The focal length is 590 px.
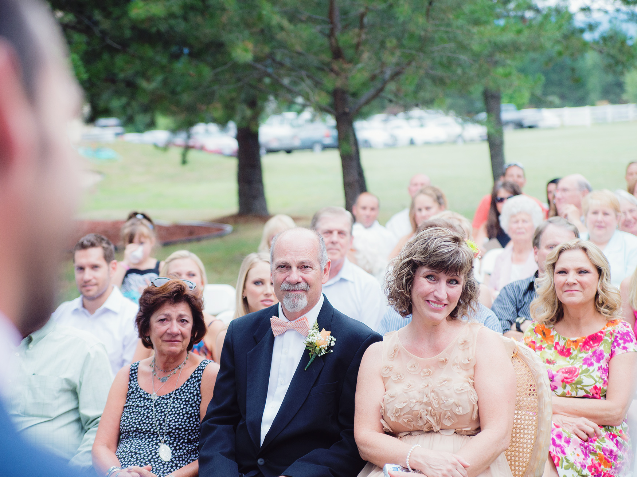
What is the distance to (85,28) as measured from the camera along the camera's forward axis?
32.7ft

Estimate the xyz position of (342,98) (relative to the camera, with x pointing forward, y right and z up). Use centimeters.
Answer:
(1074, 43, 258)

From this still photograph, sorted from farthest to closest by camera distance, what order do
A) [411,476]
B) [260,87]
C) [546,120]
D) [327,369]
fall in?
[546,120]
[260,87]
[327,369]
[411,476]

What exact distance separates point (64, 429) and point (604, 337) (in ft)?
10.7

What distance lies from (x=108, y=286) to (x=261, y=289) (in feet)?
4.46

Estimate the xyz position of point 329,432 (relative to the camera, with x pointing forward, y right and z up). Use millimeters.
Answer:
(3067, 61, -1021)

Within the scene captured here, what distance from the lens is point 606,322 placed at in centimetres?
350

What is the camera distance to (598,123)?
123 ft

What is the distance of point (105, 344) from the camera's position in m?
4.64

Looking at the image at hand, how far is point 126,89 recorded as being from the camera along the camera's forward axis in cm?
1107

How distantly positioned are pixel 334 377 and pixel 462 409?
71 centimetres

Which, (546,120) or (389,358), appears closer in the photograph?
(389,358)

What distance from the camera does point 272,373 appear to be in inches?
128

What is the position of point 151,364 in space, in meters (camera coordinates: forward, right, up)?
(3.68, -1.04, -0.79)

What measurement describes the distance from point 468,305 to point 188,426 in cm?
176

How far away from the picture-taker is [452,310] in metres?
3.10

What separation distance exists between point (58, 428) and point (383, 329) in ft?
7.08

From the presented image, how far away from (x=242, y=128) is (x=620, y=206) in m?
11.0

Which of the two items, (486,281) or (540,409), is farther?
(486,281)

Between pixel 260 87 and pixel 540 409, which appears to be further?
pixel 260 87

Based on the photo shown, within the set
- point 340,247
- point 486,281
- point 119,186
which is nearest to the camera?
point 340,247

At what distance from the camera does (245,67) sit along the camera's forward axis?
33.8ft

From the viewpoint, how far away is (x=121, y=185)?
28.4m
